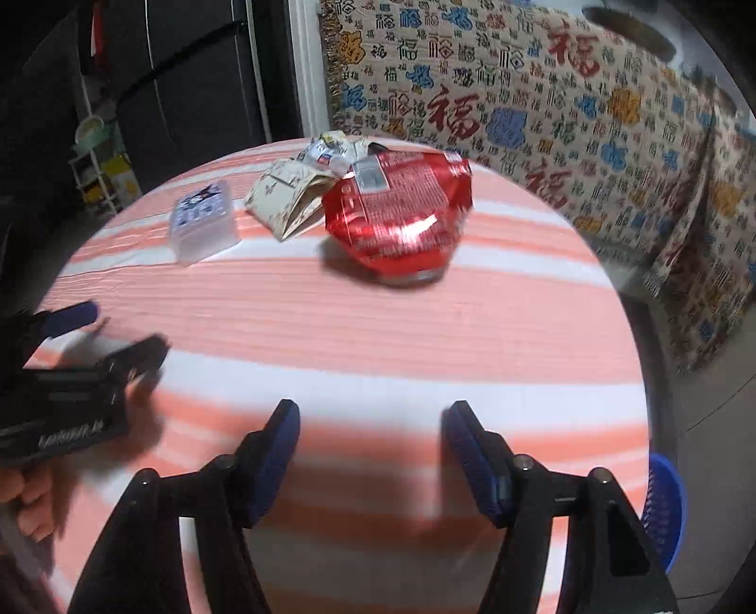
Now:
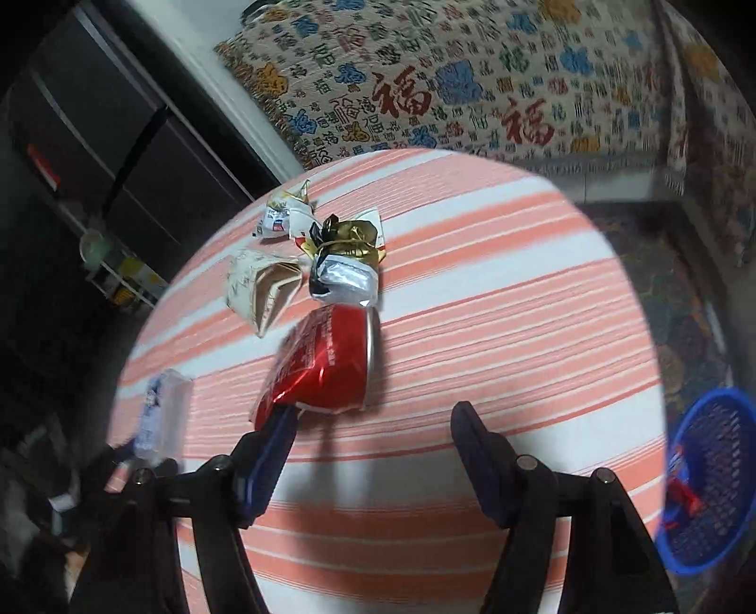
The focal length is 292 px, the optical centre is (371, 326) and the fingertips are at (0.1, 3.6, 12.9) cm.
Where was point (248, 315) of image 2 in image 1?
[277, 215]
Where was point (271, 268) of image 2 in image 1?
[327, 179]
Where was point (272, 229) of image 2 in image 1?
[316, 160]
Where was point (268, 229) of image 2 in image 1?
[311, 159]
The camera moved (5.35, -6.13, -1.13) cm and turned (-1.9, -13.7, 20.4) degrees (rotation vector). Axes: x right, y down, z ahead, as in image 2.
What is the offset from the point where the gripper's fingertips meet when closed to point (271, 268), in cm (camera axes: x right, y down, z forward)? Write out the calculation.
Match in image 1: (327, 179)
Lens distortion: too large to triangulate
Depth ≈ 21.2 cm
Right of the camera ≈ -7.6 cm
Down from the camera ≈ -4.5 cm
Offset = (right, down, depth) - fingertips = (-7.6, -4.5, 21.2) - (0.1, 3.6, 12.9) = (-7.7, -8.1, 8.3) cm
Would the fingertips close on that exact spot? no
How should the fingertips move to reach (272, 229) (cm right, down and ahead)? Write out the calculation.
Match in image 1: (316, 160)
Lens distortion: too large to triangulate
Depth ≈ 28.8 cm
Right of the camera ≈ -10.6 cm
Down from the camera ≈ -10.3 cm
Offset = (right, down, depth) - fingertips = (-10.6, -10.3, 28.8) - (0.1, 3.6, 12.9) = (-10.7, -13.9, 15.9) cm
Would the fingertips close on that exact spot? no
